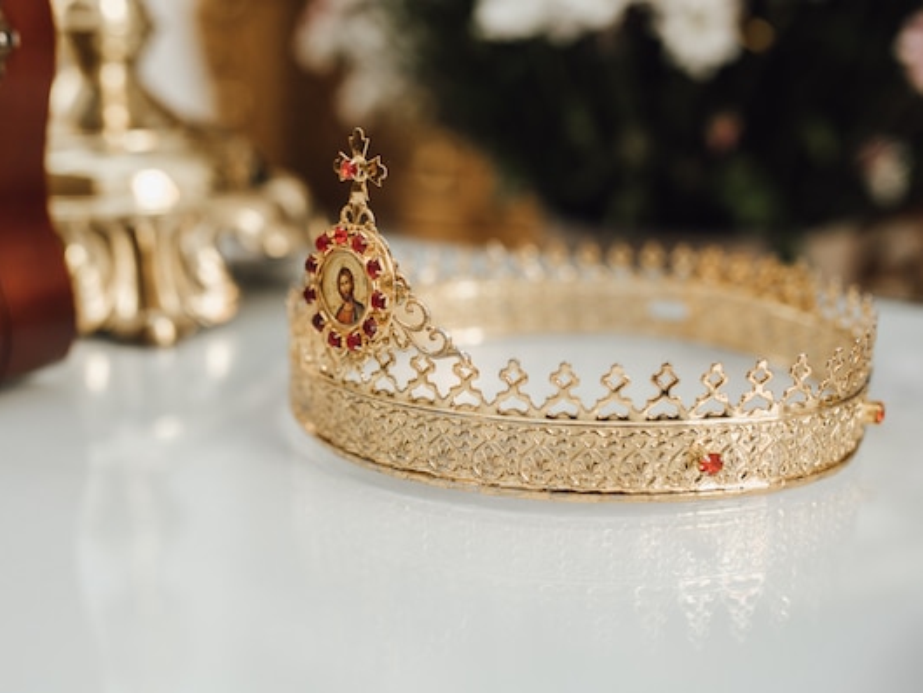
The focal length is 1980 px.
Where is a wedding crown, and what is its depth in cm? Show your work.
Position in the image: (566, 423)
Edge pixels: (293, 334), (880, 407)
Span in the image = √((880 - 293)² + (407 - 334)²) = 592 px
True span ≈ 18.1 cm
Depth = focal length · true span / span in the image = 1980 · 18.1 / 592 = 60.5 cm
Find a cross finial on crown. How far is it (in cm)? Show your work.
Position in the image: (360, 166)
Edge pixels: (353, 131), (367, 199)
Span in the image = √((367 - 353)² + (199 - 131)²) = 69 px
True span ≈ 2.1 cm
Depth = focal length · true span / span in the image = 1980 · 2.1 / 69 = 60.3 cm
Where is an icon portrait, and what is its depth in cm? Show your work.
Position in the image: (344, 290)
Edge pixels: (341, 253), (348, 325)
Span in the image = √((348 - 341)² + (325 - 253)²) = 72 px
True span ≈ 2.2 cm
Depth = focal length · true span / span in the image = 1980 · 2.2 / 72 = 60.5 cm
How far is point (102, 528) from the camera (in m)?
0.57
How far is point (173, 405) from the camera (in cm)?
68.3
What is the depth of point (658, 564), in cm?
55.1
